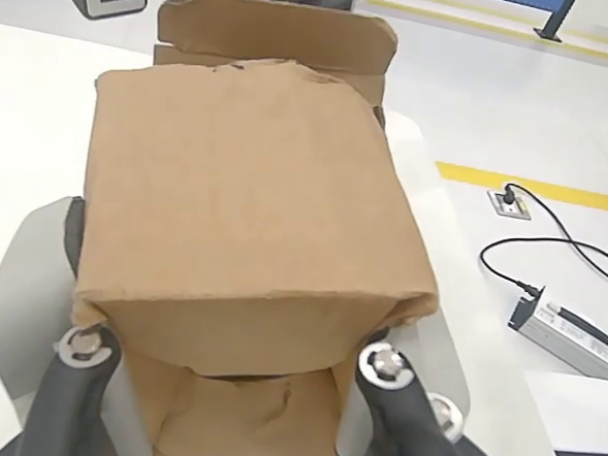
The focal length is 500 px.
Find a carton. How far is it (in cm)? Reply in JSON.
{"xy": [252, 235], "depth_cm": 10.0}
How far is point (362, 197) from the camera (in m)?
0.108
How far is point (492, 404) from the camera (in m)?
0.345
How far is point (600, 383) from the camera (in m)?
0.719
